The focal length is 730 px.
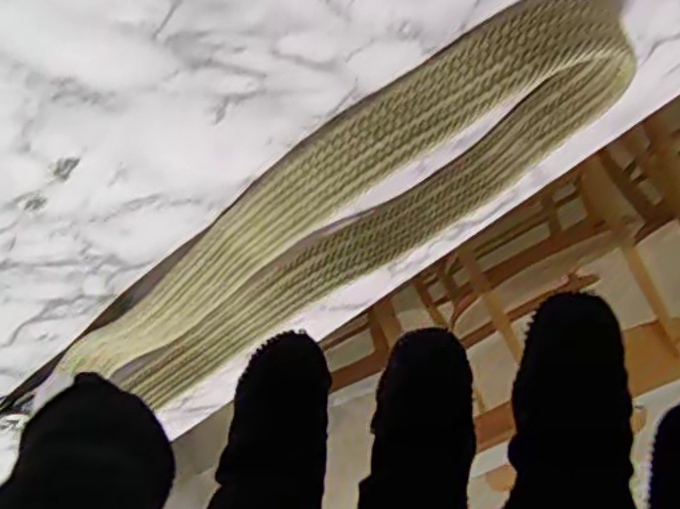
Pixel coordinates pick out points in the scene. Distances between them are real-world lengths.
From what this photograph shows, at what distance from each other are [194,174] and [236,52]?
7.0 centimetres

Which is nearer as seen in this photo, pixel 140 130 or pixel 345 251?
pixel 140 130

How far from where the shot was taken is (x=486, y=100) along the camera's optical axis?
0.312 m

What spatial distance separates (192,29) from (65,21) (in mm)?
40

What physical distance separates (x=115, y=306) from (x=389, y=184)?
0.165m

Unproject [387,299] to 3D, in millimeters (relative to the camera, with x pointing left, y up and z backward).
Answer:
(-48, -46, -712)

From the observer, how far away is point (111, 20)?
9.88 inches

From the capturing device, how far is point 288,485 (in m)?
0.121

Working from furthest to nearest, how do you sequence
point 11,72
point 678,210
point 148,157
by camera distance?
1. point 678,210
2. point 148,157
3. point 11,72

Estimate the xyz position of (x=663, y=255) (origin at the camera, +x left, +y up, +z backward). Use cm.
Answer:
(-27.4, -0.1, -60.3)

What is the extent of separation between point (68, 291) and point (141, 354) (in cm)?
6.8

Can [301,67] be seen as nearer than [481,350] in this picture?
Yes

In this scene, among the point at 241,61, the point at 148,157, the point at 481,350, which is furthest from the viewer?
the point at 481,350

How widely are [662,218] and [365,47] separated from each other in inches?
16.12

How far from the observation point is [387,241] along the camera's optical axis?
405mm

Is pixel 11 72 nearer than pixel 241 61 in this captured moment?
Yes

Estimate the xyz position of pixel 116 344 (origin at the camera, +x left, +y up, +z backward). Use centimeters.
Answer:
(12.6, -5.3, -41.9)

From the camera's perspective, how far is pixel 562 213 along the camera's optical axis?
2.148 feet

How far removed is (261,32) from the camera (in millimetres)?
277

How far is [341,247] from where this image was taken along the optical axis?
40.5cm

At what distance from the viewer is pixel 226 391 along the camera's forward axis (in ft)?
1.933

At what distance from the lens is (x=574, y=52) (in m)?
0.298

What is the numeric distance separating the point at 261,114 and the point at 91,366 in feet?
0.686
